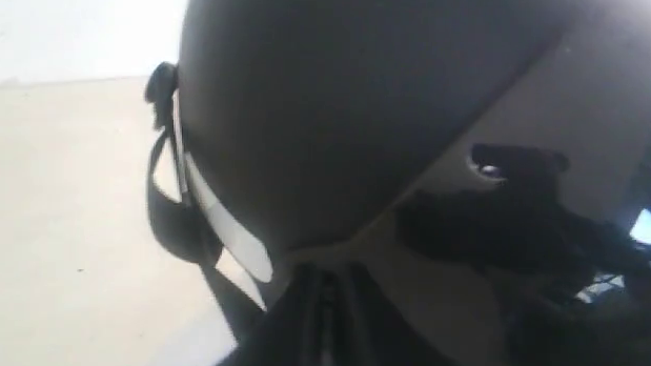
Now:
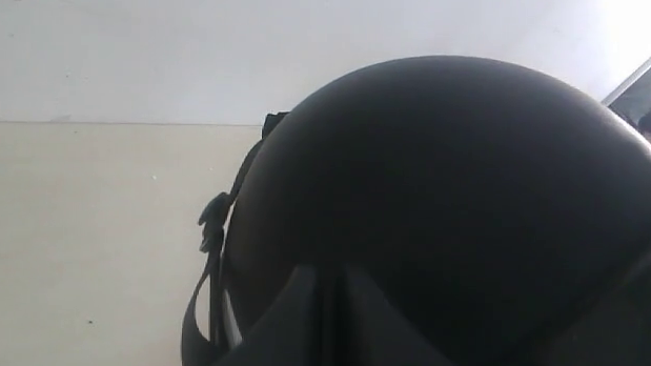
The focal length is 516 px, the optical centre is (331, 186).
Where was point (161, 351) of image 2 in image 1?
[161, 292]
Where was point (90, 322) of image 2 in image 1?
[81, 273]
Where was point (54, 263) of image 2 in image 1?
[32, 222]
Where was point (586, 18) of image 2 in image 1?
out of view
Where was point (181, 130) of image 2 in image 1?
[146, 83]
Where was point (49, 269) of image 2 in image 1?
[28, 229]
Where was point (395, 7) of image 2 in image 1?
out of view
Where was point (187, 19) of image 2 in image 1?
out of view
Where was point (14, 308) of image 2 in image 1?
out of view
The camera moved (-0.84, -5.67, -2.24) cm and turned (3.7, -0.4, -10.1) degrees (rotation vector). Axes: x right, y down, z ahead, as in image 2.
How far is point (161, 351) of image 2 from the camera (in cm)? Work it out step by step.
In image 1: (161, 292)
Lens distortion: small
Without the rotation = (161, 292) rotated by (-3.7, 0.4, 10.1) degrees = (144, 295)
Disparity in y = 295 - 351 = -56 px
Pixels from centre = 295 - 186 = 109 px
Depth = (focal length * move down - pixels from centre * move ahead) / disparity = (516 * (-5.67) - 109 * (-2.24)) / (-56) = (-2925.72 - (-244.16)) / (-56) = -2681.56 / (-56) = 47.9 cm
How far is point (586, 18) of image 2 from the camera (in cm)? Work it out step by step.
In image 1: out of view, so can't triangulate
Depth: about 111.7 cm
